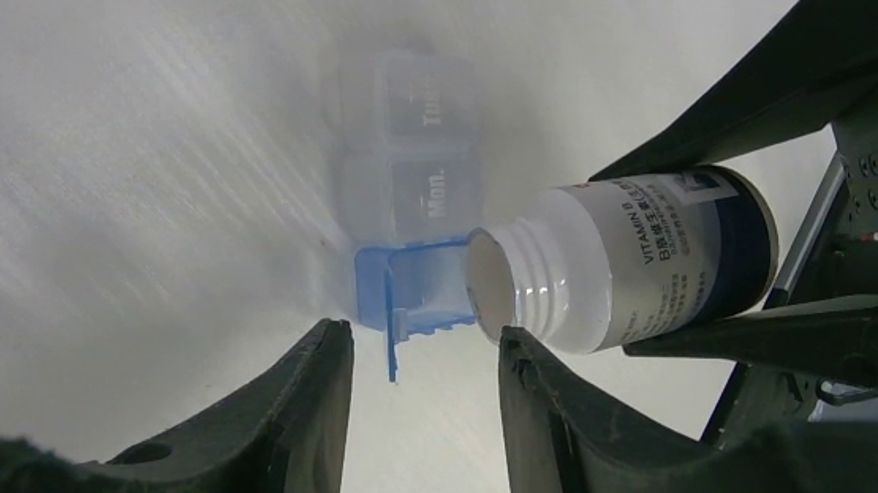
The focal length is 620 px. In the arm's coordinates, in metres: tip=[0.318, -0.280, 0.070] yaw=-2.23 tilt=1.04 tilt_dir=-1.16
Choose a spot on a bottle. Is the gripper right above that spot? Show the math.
Bottle: at (620, 261)
Spot straight below the gripper: (312, 318)
Offset right in the picture ≈ 0.049 m
Offset up in the picture ≈ 0.017 m
Picture right, in the arm's axes = (cos(yaw), sin(yaw)) = (cos(-2.23), sin(-2.23)) = (-0.612, -0.790)
Picture up, in the arm's axes = (-sin(yaw), cos(yaw)) = (0.790, -0.612)
Move = offset right × picture right + offset up × picture up = 0.049 × (-0.612, -0.790) + 0.017 × (0.790, -0.612) = (-0.017, -0.049) m
Goal = tip + move = (0.318, -0.280) + (-0.017, -0.049) = (0.301, -0.329) m
Distance to move = √((-0.017)² + (-0.049)²) = 0.052 m
Lined up (within 0.02 m)? 0.052 ≥ 0.02, so no
